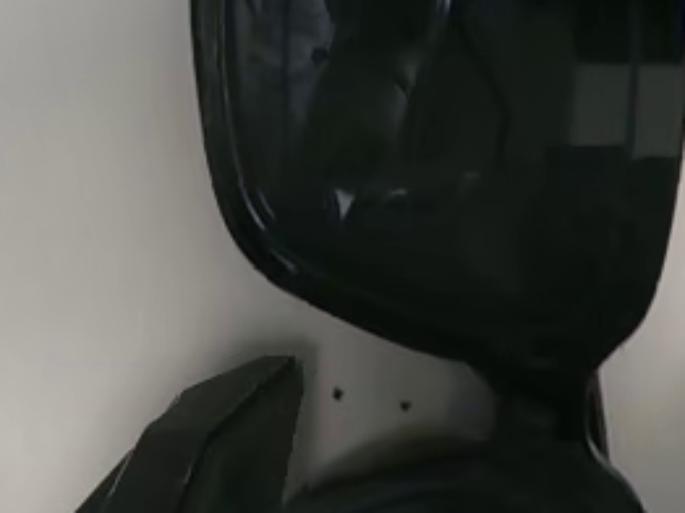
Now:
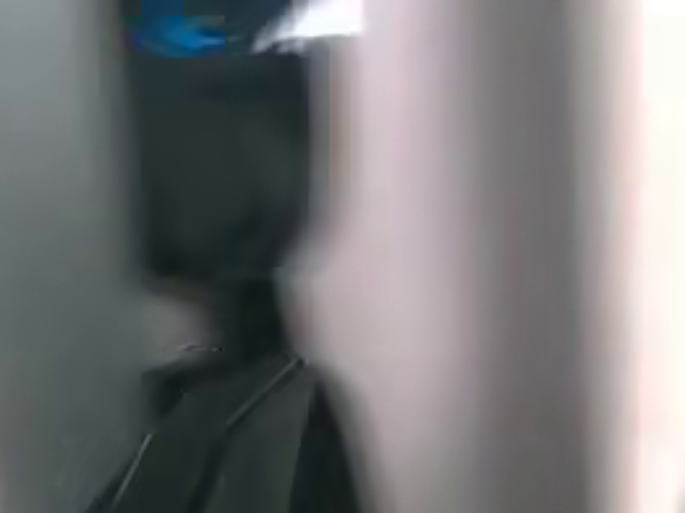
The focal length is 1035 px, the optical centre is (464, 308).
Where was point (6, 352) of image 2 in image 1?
out of view
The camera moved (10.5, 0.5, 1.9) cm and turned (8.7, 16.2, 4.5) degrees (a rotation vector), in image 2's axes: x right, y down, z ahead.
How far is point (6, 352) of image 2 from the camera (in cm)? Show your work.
Same point in image 1: out of view, so can't triangulate
Estimated depth ≈ 15.3 cm
